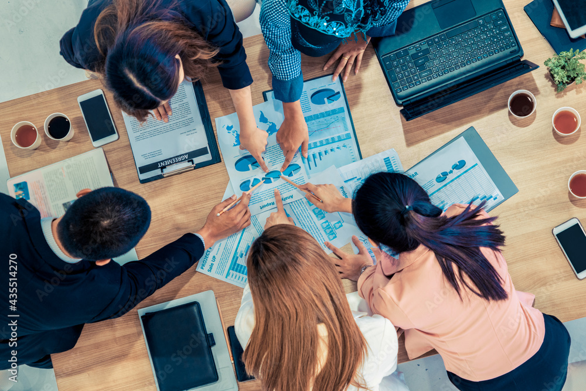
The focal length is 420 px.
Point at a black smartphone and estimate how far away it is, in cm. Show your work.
Location: (238, 356)
Edges: (230, 326), (244, 381)
Size in the image = sqrt((244 - 230)^2 + (381 - 326)^2) = 57 px
Physical size: about 15.1 cm
Distance from the camera = focal length * physical size / size in the image = 420 * 15.1 / 57 = 111.3 cm
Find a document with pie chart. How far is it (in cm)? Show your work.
Location: (249, 166)
Edges: (235, 113), (275, 207)
Size in the image = sqrt((275 - 235)^2 + (207 - 113)^2) = 102 px
Physical size: about 28.4 cm
Distance from the camera = focal length * physical size / size in the image = 420 * 28.4 / 102 = 116.9 cm
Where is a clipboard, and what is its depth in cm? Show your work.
Location: (484, 162)
Edges: (452, 139), (517, 192)
Size in the image = sqrt((517 - 452)^2 + (192 - 139)^2) = 84 px
Physical size: about 23.0 cm
Distance from the camera = focal length * physical size / size in the image = 420 * 23.0 / 84 = 115.0 cm
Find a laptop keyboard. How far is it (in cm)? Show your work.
Location: (450, 51)
Edges: (389, 75), (510, 27)
Size in the image = sqrt((510 - 389)^2 + (75 - 27)^2) = 130 px
Physical size: about 34.5 cm
Distance from the camera = focal length * physical size / size in the image = 420 * 34.5 / 130 = 111.5 cm
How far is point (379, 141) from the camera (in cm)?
116.8
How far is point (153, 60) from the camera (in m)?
0.842
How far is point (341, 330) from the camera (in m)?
0.968
